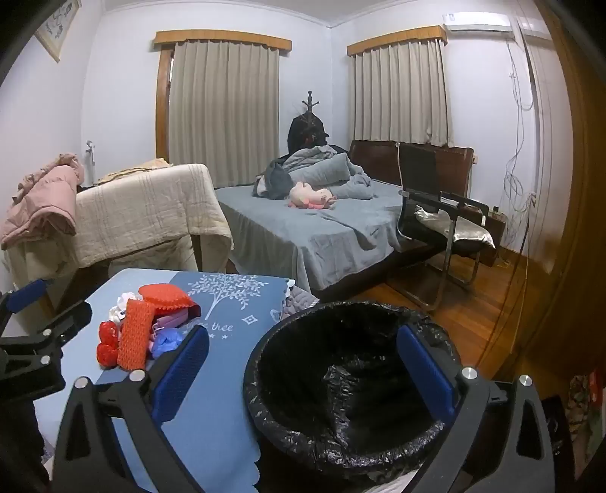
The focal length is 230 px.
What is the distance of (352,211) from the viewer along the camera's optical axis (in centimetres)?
137.4

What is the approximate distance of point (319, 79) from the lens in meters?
2.84

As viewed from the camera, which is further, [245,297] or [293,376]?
[245,297]

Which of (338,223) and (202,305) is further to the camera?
(338,223)

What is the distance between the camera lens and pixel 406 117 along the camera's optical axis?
2.22 m

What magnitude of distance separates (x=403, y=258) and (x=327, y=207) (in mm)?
666

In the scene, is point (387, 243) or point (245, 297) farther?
point (387, 243)

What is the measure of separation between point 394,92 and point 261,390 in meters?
3.21

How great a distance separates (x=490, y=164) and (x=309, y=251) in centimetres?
221.7

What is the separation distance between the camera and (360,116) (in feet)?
9.11

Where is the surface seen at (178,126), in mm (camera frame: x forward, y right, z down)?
(2111, -1453, -1543)

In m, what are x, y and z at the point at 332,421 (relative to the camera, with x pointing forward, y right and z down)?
(0.375, 0.057, 0.319)

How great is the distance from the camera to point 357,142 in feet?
9.80

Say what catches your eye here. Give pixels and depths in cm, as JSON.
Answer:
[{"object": "black liner", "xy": [341, 379], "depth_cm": 44.3}]

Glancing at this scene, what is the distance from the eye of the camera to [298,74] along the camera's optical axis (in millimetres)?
2653

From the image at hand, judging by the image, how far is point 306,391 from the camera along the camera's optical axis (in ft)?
1.30

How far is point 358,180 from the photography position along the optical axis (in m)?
1.85

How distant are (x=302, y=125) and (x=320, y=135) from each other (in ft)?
1.00
